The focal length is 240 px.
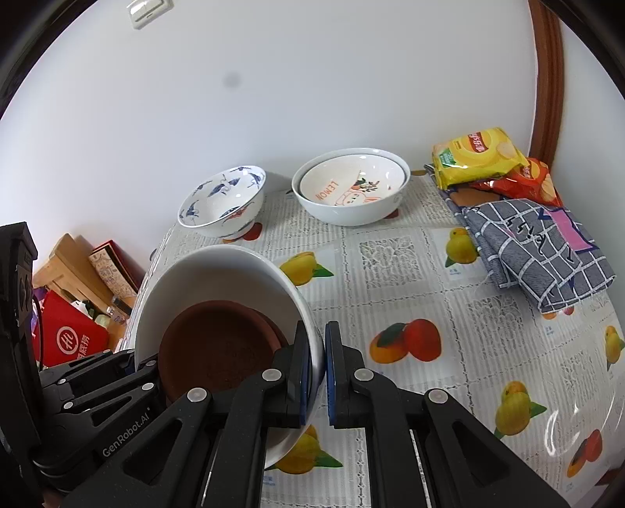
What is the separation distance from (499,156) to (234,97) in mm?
487

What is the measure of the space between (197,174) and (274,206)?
0.201 meters

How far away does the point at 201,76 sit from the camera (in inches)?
12.12

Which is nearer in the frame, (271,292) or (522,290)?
(271,292)

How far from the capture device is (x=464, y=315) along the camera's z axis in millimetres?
248

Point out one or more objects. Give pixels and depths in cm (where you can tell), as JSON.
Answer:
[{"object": "folded checked cloth", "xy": [539, 250]}, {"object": "brown dishes", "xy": [219, 347], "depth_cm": 11.6}, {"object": "white bowl", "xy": [219, 258], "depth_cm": 13.0}]

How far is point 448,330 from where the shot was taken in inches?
9.60

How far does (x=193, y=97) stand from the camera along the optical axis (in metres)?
0.337

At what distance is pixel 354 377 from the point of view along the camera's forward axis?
77mm

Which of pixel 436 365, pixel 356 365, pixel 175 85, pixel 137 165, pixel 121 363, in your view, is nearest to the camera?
pixel 356 365

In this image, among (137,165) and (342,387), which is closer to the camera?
(342,387)

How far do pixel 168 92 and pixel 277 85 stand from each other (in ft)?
0.751

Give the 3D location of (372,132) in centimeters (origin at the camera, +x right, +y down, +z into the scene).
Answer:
(10.8, -26.6, 41.6)

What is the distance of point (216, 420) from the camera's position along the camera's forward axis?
62 millimetres

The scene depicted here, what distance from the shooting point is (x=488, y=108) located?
0.341 m

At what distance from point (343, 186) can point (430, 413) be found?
42.8 cm

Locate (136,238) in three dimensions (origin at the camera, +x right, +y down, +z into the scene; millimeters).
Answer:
(-548, -85, 575)

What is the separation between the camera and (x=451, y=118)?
0.377m
